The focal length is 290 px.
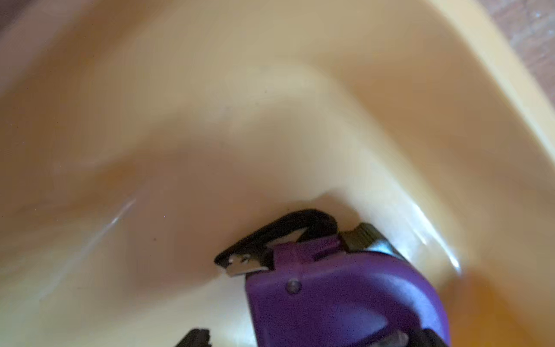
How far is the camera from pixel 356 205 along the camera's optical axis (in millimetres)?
112

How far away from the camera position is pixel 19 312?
4.68 inches

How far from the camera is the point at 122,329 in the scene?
120 millimetres

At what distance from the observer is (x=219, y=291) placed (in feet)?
0.386

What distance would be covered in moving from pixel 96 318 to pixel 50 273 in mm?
23

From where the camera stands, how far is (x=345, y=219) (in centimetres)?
11.2

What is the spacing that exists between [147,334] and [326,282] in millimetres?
80

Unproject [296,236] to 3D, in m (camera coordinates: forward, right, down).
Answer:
(0.113, 0.008, 0.023)

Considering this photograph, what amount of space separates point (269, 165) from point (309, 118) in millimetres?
22

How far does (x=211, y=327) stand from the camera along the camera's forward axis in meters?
0.120

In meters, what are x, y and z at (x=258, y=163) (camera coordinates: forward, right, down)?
(0.111, -0.006, -0.003)

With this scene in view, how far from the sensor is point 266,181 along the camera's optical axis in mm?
112

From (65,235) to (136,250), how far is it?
0.98 inches

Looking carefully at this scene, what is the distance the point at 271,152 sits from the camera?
110 millimetres

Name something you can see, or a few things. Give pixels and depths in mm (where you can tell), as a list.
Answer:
- storage box [335,17]
- purple tape measure [335,308]: 86 mm
